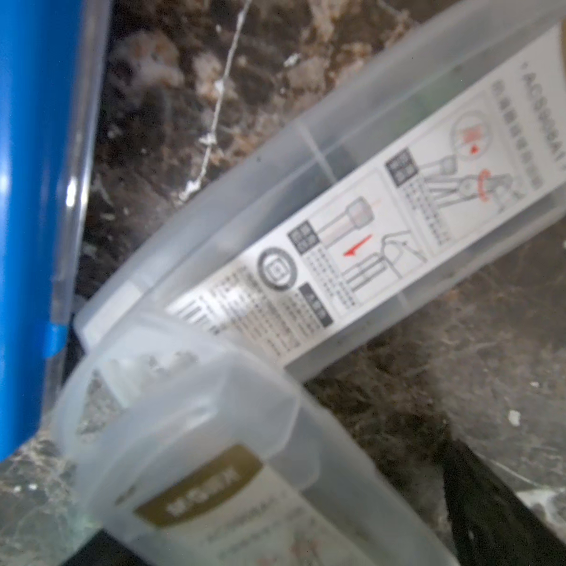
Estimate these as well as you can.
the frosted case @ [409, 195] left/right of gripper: right
